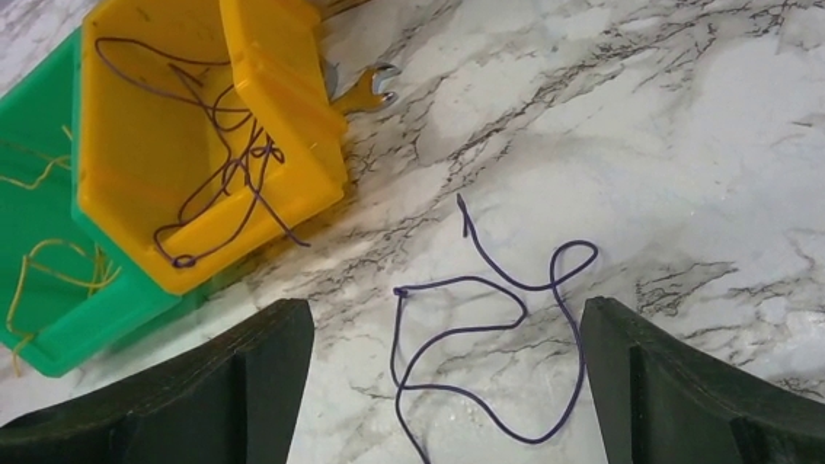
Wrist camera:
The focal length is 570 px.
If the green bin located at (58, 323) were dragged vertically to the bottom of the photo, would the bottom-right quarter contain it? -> No.
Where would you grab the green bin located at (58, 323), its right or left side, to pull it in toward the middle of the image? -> Right.
